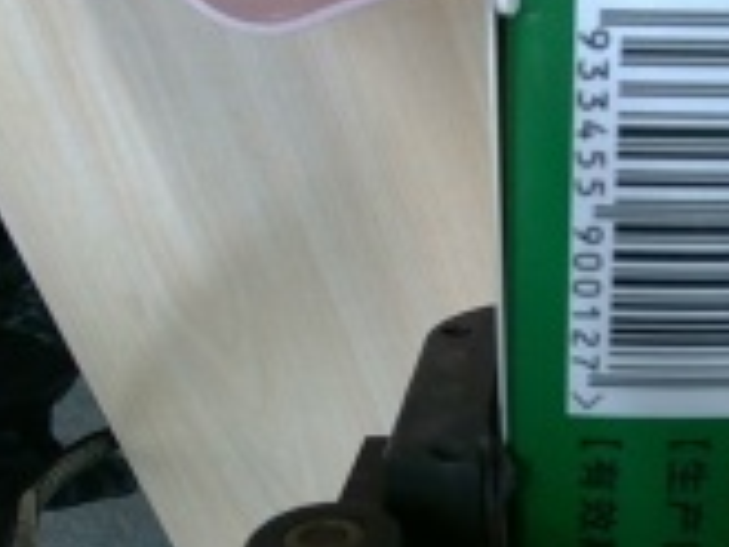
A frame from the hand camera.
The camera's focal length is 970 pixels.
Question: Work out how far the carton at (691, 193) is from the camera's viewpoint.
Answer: Approximately 6.9 centimetres.

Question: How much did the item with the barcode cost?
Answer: Can't tell from the photo.

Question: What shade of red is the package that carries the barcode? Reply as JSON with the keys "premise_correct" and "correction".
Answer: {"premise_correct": false, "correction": "The package with the barcode is green, not red."}

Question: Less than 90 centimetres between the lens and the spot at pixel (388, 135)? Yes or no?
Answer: Yes.

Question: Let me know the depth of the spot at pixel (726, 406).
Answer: Approximately 7.4 centimetres.

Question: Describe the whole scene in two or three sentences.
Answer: A pale wood-grain surface fills much of the view, with part of a pink-edged object at the top. On the right is a green package with a white barcode label and dark Chinese characters, next to a dark gripper part at the bottom. The area beyond the surface at the lower left is dark and cluttered, with what looks like a cable.

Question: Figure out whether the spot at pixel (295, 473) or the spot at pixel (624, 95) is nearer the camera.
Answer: The spot at pixel (624, 95).

